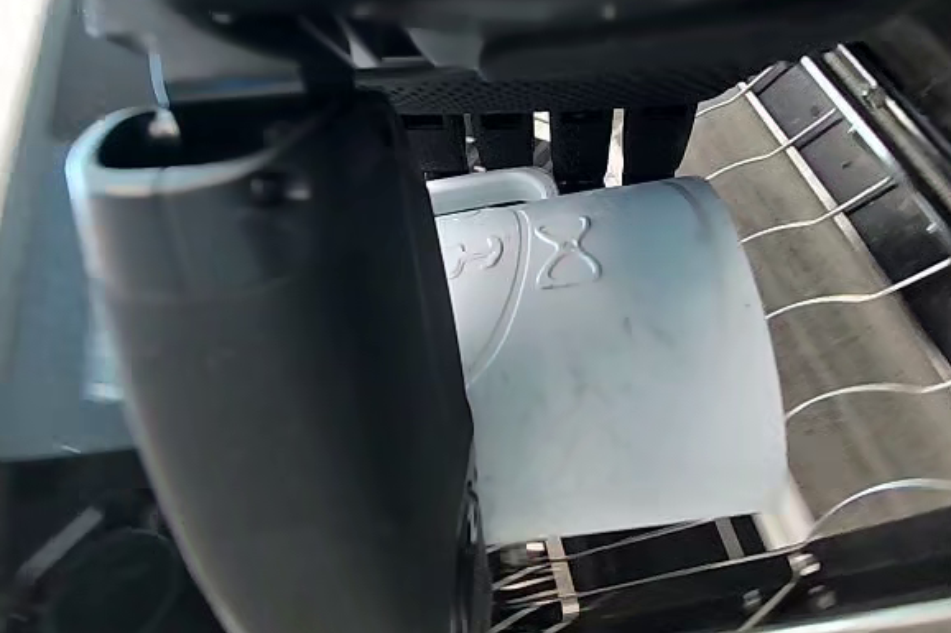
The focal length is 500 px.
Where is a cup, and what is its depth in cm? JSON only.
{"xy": [626, 367], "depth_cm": 8.6}
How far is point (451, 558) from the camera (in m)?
0.071
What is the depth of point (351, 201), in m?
0.051
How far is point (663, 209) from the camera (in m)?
0.096
